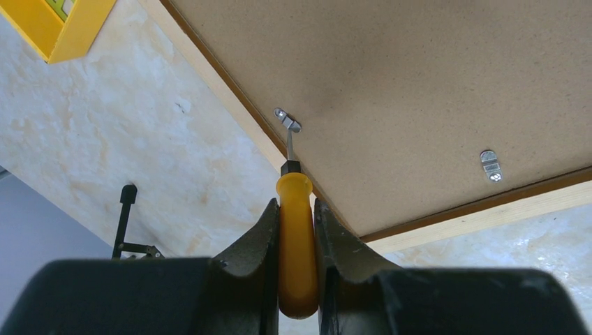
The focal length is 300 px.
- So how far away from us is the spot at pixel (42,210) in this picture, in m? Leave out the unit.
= 0.485
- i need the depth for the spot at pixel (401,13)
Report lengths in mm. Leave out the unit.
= 154
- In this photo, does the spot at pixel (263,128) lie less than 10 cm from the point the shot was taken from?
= No.
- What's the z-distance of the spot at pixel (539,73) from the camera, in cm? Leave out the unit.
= 14.6
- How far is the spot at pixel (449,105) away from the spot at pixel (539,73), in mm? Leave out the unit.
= 41
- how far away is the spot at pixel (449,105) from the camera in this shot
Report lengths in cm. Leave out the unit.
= 16.9
